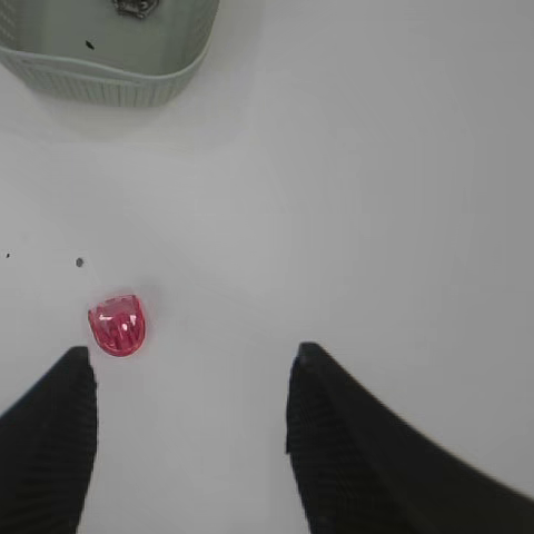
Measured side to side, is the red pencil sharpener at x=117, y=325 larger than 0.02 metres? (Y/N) Y
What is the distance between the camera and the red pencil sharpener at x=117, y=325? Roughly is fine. Maybe 15 inches.
